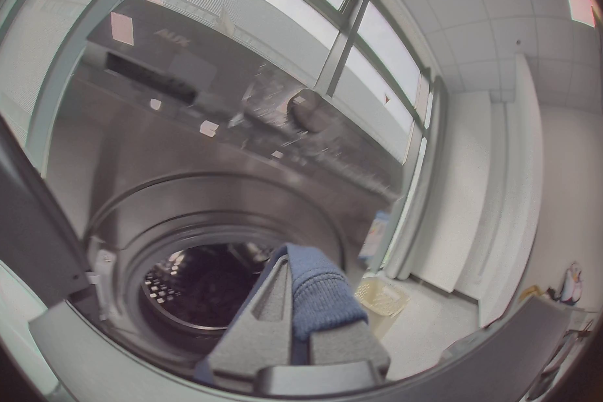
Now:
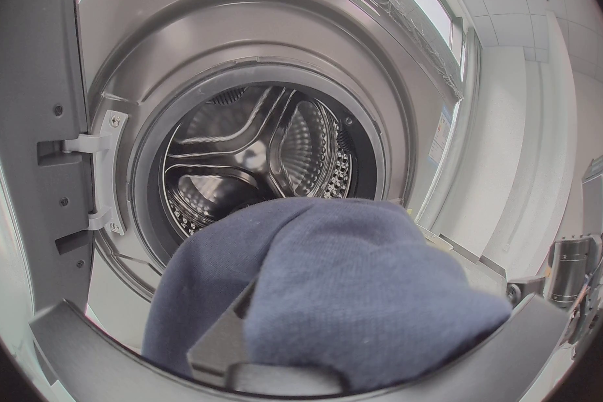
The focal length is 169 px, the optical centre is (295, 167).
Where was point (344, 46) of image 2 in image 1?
[273, 203]
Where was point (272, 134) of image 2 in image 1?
hidden
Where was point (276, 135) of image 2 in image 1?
hidden
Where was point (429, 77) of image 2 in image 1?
[360, 198]
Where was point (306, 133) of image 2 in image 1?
hidden
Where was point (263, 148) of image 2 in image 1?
hidden
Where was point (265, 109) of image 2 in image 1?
hidden
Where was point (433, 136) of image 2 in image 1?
[364, 240]
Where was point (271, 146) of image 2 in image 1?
hidden
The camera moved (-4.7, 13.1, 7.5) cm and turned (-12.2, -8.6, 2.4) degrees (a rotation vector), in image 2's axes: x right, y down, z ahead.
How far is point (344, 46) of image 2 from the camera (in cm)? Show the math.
Match in image 1: (273, 203)
Lens distortion: too large to triangulate
Depth ≈ 15.4 cm
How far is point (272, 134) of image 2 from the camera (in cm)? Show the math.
Match in image 1: hidden, so can't triangulate
Depth ≈ 43.3 cm
